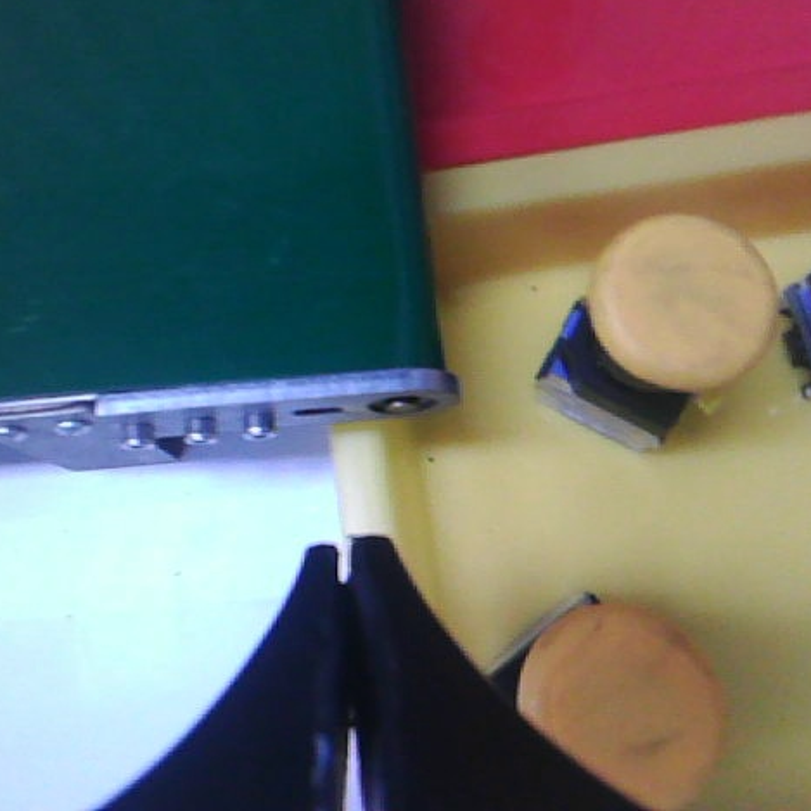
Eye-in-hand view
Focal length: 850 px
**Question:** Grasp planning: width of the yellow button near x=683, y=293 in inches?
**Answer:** Just about 1.5 in.

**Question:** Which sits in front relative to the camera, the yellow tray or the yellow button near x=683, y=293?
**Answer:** The yellow button is in front.

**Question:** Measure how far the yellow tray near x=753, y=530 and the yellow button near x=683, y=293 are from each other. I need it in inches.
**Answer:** Roughly 3.7 in.

